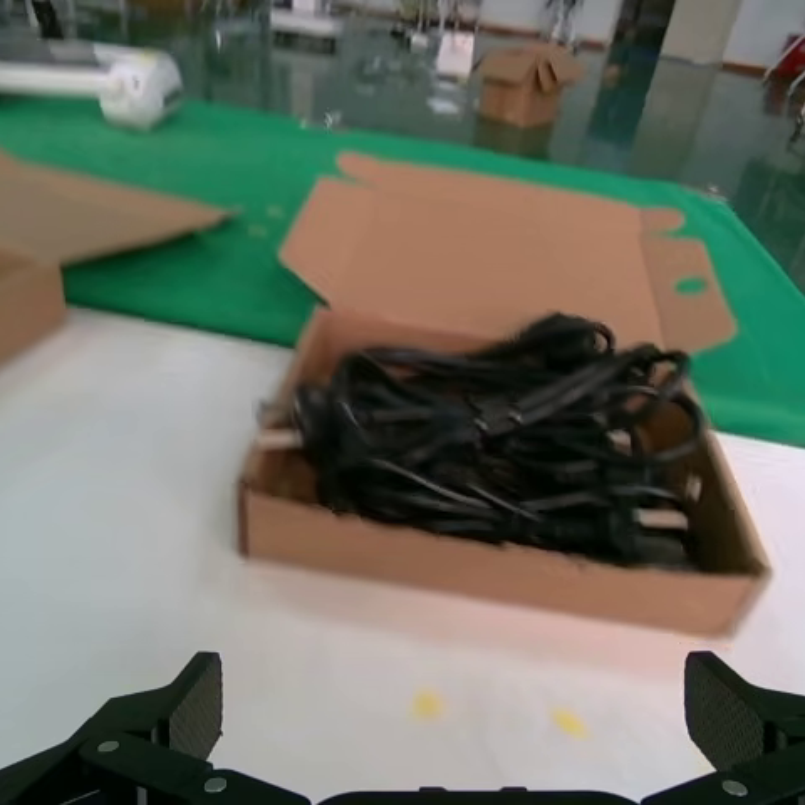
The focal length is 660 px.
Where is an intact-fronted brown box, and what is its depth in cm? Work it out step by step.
Location: (525, 76)
Opposite edges: (484, 87), (570, 84)
Size in pixels = √((570 − 484)² + (87 − 84)²) = 86 px
Actual size ≈ 43.6 cm
Depth = focal length × actual size ÷ size in pixels = 660 × 43.6 ÷ 86 = 334.6 cm
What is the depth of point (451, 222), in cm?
52.0
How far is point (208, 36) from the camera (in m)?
4.250
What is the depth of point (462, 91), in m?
3.883
